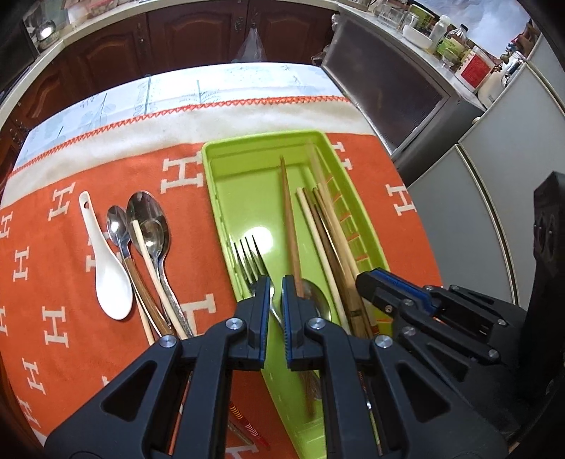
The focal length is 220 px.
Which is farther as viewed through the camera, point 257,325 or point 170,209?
point 170,209

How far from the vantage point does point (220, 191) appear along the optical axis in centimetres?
20.4

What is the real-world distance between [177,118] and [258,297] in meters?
0.245

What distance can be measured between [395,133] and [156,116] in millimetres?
630

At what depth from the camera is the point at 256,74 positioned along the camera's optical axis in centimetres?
31.0

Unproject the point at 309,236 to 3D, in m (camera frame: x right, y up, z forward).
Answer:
(0.030, -0.014, 0.203)

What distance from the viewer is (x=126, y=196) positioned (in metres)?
0.186

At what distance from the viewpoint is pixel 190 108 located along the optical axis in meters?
0.244

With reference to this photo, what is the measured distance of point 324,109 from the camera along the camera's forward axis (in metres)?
0.284

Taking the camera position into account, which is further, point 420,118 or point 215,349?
point 420,118

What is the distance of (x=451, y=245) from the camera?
1.478ft

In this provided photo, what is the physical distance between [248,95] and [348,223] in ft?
0.761

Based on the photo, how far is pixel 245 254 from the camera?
7.21 inches

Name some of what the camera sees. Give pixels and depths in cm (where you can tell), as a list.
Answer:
- tray [225, 169]: 20.4 cm
- fork [249, 260]: 18.1 cm
- cloth [53, 268]

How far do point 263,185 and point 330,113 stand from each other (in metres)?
0.168

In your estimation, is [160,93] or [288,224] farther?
[160,93]

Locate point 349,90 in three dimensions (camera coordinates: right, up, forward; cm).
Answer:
(27.4, 49.7, 68.2)

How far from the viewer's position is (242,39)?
61.3cm
